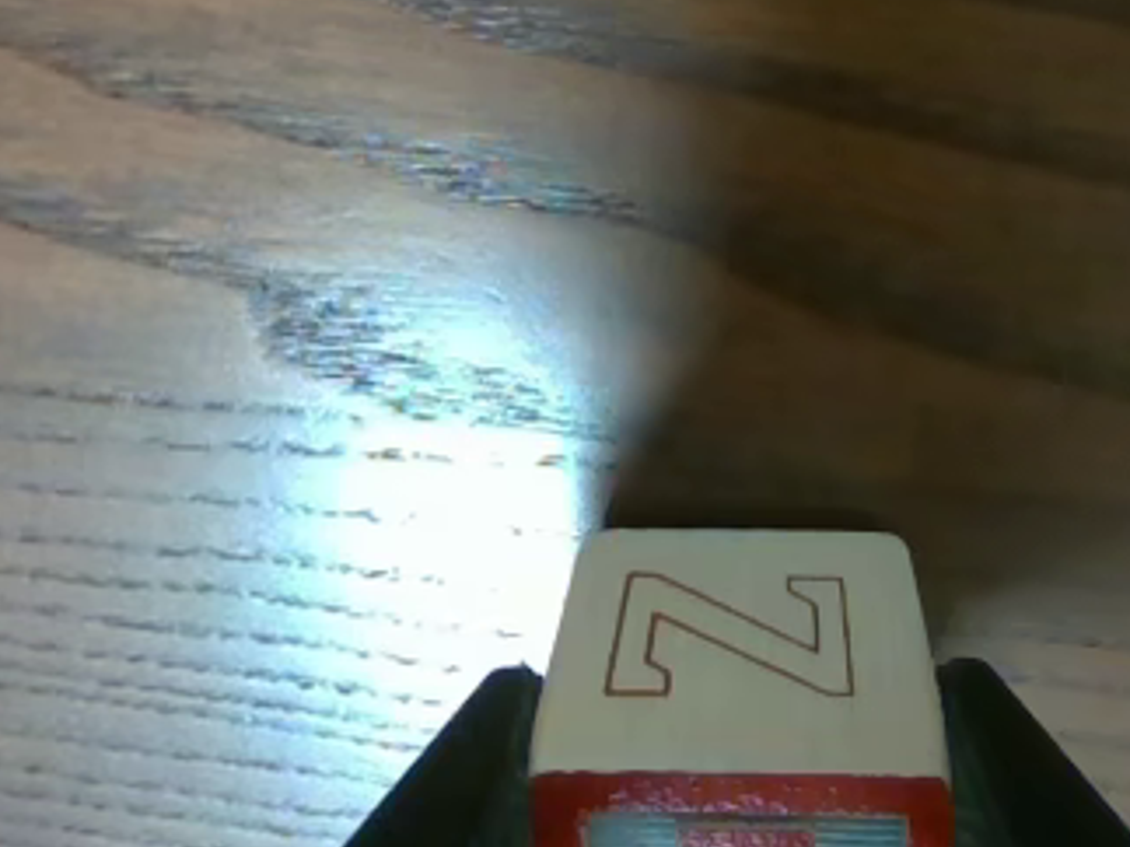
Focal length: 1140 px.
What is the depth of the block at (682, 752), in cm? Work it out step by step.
Actual size ~ 2.8 cm
Edges: (533, 752), (942, 752)
Size in pixels = 942 - 533 = 409 px
Distance from the camera = focal length * actual size / size in pixels = 1140 * 2.8 / 409 = 7.8 cm
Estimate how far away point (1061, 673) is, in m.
0.109
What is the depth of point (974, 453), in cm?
10.3
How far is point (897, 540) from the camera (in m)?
0.099
